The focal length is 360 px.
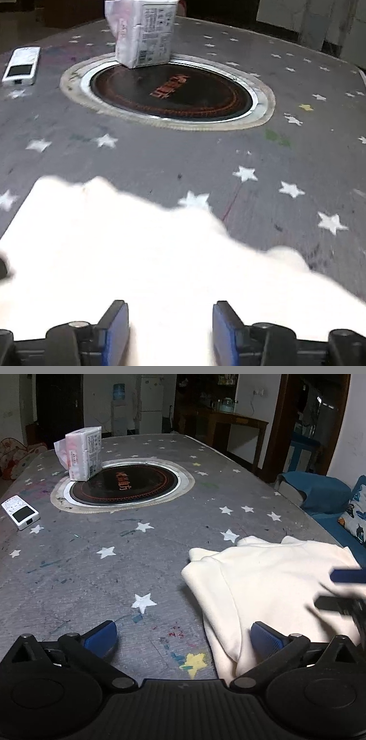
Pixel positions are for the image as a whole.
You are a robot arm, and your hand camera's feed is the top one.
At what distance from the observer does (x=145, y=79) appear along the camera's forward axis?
538 mm

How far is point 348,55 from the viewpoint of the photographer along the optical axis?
12.793 ft

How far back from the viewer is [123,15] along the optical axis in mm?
534

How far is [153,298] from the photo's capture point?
19.0 cm

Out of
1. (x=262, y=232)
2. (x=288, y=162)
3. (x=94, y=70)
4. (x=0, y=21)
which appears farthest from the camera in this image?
(x=0, y=21)

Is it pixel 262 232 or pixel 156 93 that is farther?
pixel 156 93

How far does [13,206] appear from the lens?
263mm

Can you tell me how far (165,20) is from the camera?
553 millimetres

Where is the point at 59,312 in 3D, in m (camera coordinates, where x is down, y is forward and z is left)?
(0.067, 0.173, 0.065)

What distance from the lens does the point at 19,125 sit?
1.212 ft

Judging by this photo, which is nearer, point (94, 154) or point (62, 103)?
point (94, 154)

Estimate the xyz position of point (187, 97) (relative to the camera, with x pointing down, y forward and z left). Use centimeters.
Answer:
(-11.9, 49.7, -0.7)

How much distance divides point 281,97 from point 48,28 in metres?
3.645

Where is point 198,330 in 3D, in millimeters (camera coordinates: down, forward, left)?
(77, 178, -8)

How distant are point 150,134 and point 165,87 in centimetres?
15.8

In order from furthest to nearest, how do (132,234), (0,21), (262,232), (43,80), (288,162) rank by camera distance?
(0,21) → (43,80) → (288,162) → (262,232) → (132,234)

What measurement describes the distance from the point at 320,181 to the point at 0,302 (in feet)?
1.039

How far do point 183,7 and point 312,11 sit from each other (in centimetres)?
189.3

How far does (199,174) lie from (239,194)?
0.043 m

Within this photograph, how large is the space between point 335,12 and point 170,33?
4.377m

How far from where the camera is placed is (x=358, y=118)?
1.807 ft

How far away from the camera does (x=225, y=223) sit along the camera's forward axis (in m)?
0.285

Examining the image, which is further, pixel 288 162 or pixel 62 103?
pixel 62 103
